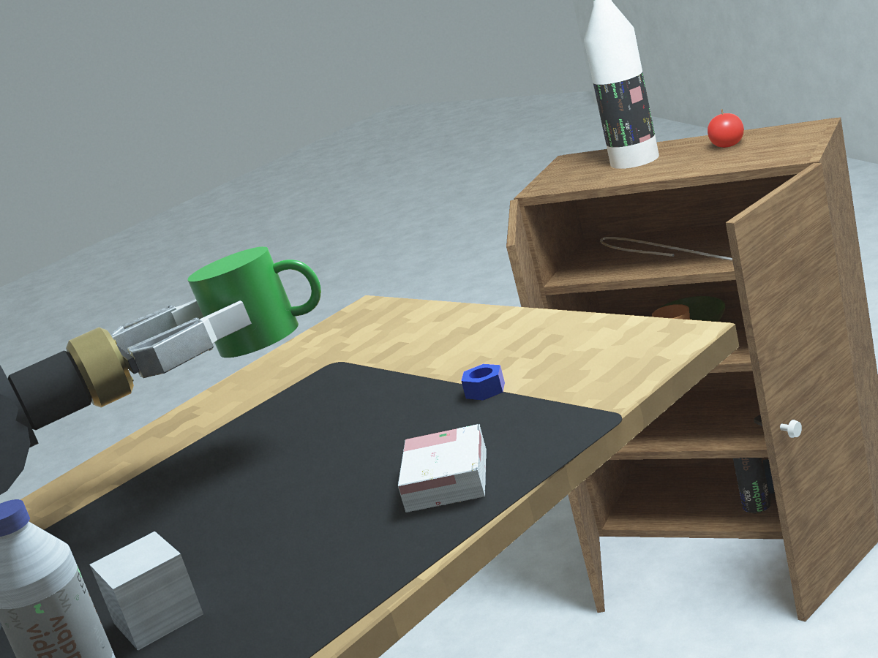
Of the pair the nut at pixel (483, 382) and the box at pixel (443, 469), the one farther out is the nut.
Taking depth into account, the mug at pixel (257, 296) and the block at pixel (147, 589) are 0.34 meters apart.
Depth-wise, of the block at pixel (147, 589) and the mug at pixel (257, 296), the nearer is the block.
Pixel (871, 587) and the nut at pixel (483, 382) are 1.18 meters apart.
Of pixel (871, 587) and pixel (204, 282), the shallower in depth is pixel (204, 282).
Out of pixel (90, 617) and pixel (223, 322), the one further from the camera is pixel (223, 322).
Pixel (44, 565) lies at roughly 0.92 meters from the camera.
